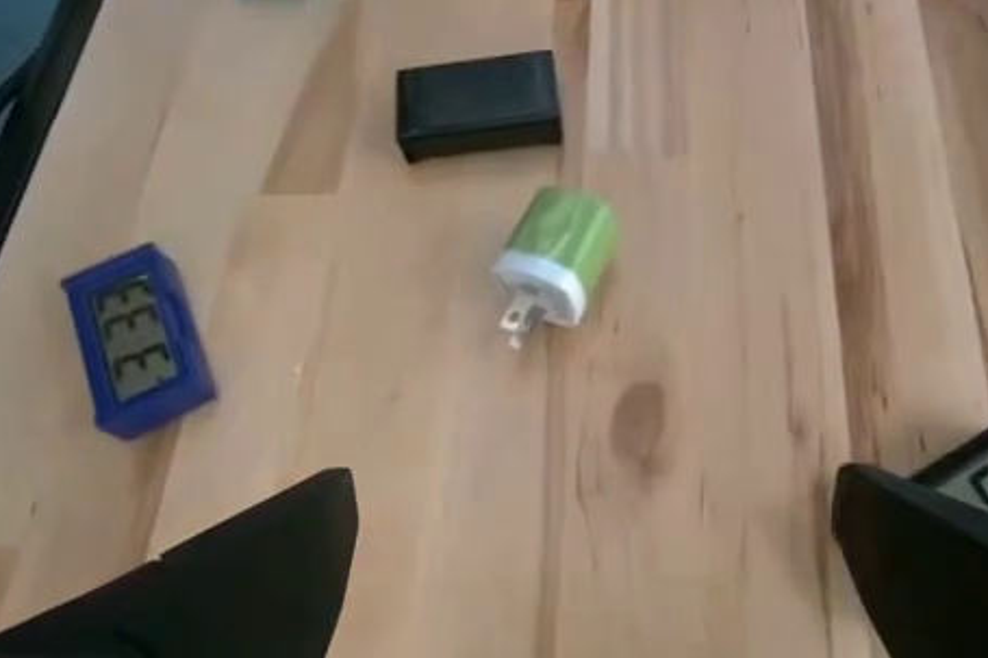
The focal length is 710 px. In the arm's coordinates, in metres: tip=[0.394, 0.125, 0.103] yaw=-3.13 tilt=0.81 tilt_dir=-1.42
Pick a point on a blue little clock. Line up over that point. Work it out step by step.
Blue little clock: pixel (131, 313)
Where the gripper would land: (631, 590)
Error right in the image ≈ -0.169 m
Error up in the image ≈ 0.091 m
Image right, in the arm's axes = (cos(yaw), sin(yaw)) = (cos(-3.13), sin(-3.13)) = (-1.000, -0.012)
Image up, in the arm's axes = (-sin(yaw), cos(yaw)) = (0.012, -1.000)
Move = error right × image right + error up × image up = -0.169 × (-1.000, -0.012) + 0.091 × (0.012, -1.000) = (0.170, -0.089) m
Target = tip + move = (0.394, 0.125) + (0.170, -0.089) = (0.564, 0.036) m
Distance to move = √(0.170² + (-0.089)²) = 0.192 m
Lined up before moving (within 0.02 m)? 0.192 ≥ 0.02, so no
